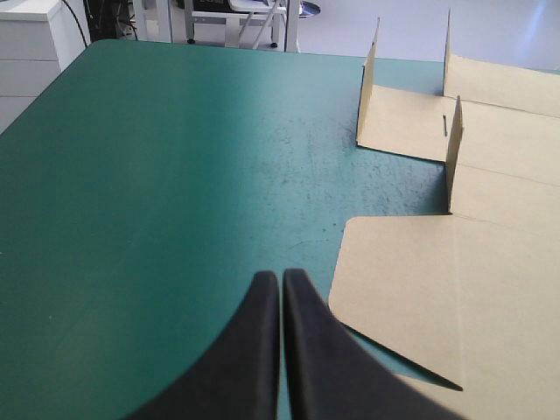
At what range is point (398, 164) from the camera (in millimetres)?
499

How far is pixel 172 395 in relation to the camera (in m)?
0.064

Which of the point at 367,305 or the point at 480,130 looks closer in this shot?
the point at 367,305

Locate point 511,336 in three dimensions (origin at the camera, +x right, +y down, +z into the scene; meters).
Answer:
(0.177, 0.112, 0.329)

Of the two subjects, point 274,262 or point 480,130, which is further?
point 480,130

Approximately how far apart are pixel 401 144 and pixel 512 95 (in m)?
0.254

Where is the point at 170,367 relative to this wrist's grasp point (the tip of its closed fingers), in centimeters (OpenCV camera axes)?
(-7.3, 8.9, 17.4)

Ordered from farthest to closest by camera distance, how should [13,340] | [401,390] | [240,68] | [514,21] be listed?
[514,21] → [240,68] → [13,340] → [401,390]

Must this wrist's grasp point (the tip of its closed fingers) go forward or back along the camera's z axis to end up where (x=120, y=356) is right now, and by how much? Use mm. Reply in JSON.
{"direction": "forward", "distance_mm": 178}

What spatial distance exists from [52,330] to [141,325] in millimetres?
61

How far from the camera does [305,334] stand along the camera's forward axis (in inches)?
3.28

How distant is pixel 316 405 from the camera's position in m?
0.061

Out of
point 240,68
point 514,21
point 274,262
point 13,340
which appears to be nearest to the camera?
point 13,340

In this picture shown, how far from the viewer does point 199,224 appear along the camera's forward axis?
0.402 metres

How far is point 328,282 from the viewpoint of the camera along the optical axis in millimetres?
359

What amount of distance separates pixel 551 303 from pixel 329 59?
1.673 feet

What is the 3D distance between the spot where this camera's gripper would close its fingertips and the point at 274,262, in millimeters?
254

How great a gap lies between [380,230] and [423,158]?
148 mm

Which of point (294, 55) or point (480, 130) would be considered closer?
point (480, 130)

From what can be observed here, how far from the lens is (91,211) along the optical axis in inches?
16.07

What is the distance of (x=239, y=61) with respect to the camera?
2.307 ft

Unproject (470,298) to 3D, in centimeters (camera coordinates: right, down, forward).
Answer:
(15.7, 9.0, 35.5)

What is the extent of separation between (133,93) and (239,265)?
0.344 meters

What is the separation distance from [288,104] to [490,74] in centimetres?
36.3

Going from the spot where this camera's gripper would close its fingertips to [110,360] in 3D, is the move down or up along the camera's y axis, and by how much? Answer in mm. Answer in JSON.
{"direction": "down", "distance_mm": 85}

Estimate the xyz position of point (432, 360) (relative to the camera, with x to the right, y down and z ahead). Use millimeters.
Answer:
(111, 122, 310)

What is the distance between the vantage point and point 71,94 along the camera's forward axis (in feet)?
1.912
